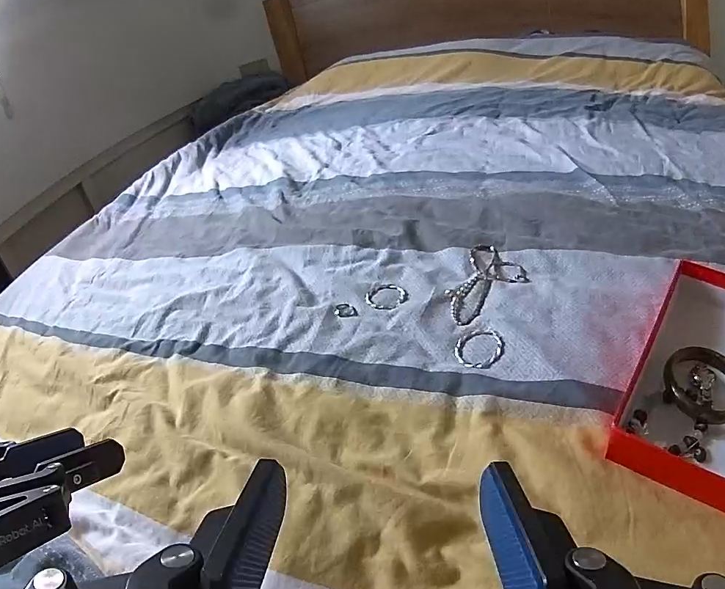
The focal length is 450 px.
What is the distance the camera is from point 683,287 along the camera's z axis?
341mm

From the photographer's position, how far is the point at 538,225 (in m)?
0.502

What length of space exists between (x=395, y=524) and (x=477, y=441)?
83mm

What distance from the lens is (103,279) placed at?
677 millimetres

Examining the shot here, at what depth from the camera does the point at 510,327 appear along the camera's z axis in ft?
1.235

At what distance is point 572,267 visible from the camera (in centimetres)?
42.0

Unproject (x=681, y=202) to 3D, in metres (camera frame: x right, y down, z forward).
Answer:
(0.420, -0.139, 0.488)

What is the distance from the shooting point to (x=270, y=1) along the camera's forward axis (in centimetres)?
174.3

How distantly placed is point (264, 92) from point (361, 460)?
2.017m

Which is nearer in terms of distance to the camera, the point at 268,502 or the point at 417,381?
the point at 268,502

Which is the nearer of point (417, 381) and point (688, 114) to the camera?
point (417, 381)

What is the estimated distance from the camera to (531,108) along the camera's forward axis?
3.118 feet

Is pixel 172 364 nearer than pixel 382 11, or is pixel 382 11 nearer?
pixel 172 364

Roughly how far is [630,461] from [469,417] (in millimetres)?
121

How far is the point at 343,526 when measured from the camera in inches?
10.22

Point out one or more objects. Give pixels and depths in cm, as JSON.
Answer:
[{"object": "bed", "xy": [373, 413], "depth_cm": 33.8}]

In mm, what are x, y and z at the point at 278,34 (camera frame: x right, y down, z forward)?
(-396, -1225, 1838)

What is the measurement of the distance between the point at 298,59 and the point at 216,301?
1775mm
